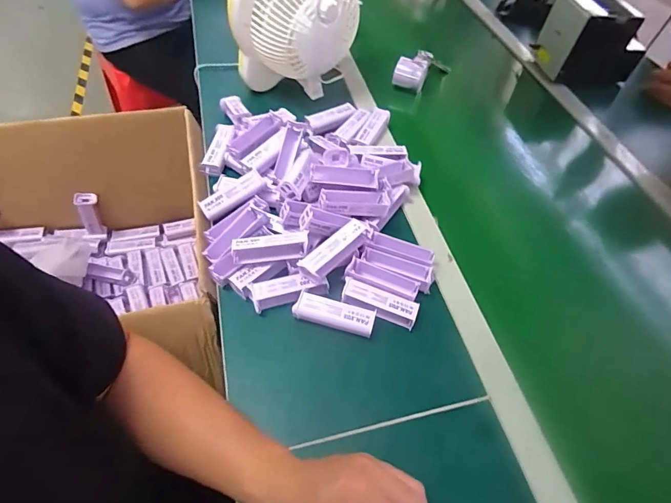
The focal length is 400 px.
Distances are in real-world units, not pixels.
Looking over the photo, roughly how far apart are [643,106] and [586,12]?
28.2 centimetres

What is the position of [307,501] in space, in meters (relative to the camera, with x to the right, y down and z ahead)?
(-0.022, 0.196, 0.316)

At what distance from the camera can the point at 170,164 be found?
0.803 metres

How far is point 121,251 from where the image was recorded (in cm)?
88.9

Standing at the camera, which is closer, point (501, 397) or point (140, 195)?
point (501, 397)

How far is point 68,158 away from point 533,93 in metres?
1.028

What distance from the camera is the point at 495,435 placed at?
44.7 cm

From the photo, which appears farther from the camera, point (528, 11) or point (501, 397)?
point (528, 11)

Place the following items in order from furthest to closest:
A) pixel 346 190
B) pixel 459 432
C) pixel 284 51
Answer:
pixel 284 51 > pixel 346 190 > pixel 459 432

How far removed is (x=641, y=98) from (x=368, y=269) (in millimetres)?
844

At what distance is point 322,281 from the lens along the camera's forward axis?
531 mm

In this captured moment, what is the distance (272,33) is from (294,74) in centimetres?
8.7

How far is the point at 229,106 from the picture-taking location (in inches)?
28.99

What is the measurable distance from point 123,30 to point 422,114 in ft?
3.100

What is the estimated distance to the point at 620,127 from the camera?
0.939 m

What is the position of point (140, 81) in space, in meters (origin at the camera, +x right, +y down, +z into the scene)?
(-0.638, -0.557, 1.317)

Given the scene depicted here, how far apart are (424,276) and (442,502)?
0.258 metres

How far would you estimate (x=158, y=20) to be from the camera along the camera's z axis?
120.1cm

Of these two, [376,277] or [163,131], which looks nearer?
[376,277]

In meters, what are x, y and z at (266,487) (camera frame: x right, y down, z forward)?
(-0.057, 0.196, 0.334)

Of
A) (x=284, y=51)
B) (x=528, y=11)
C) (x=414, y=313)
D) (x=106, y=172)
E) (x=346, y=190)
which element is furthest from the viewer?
(x=528, y=11)

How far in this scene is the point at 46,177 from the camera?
781 millimetres

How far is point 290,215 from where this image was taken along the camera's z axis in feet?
1.856
